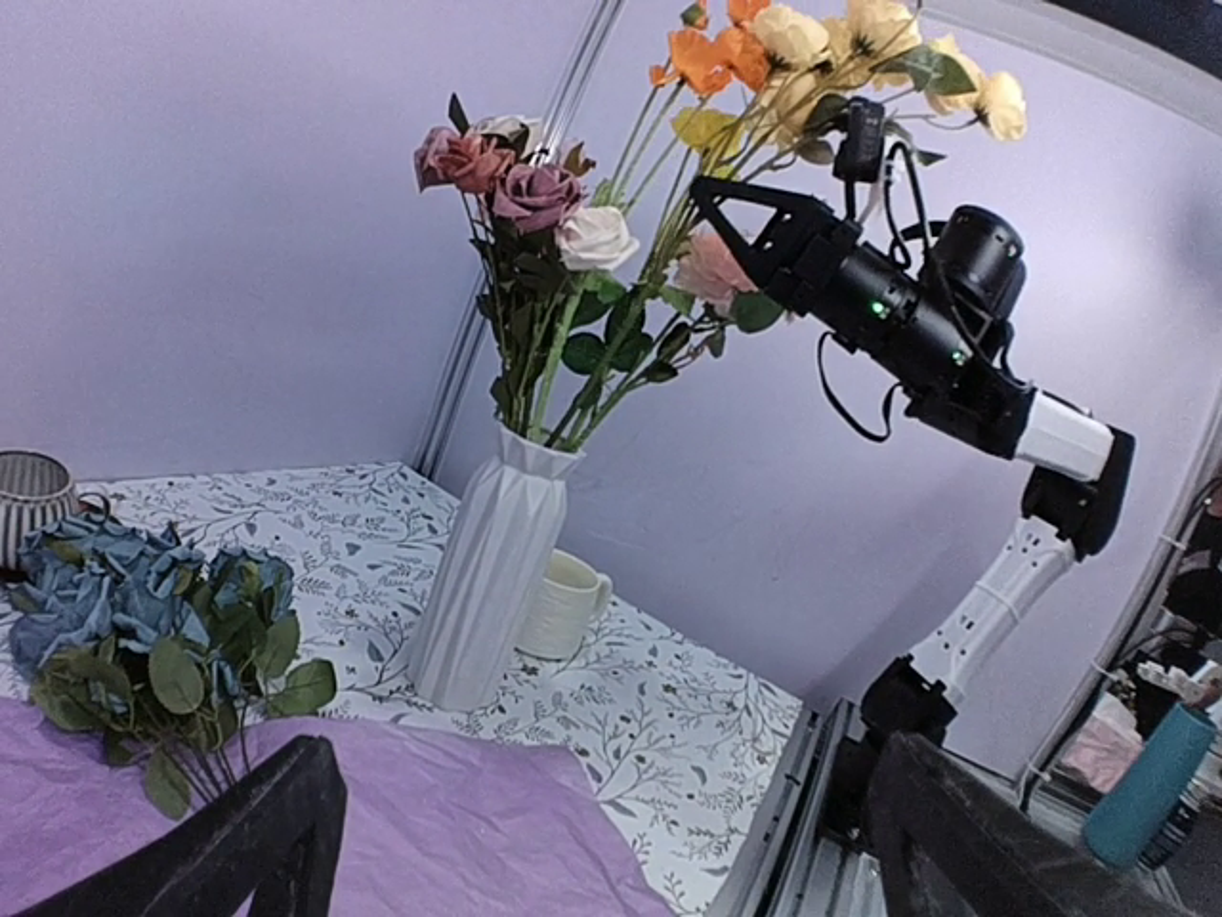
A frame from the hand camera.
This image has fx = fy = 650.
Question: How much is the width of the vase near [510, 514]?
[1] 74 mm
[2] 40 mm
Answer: 1

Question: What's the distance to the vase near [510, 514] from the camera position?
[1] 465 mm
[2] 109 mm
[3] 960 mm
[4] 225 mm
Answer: 1

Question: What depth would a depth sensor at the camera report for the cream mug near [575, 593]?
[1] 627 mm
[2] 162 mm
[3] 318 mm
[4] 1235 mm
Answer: 1

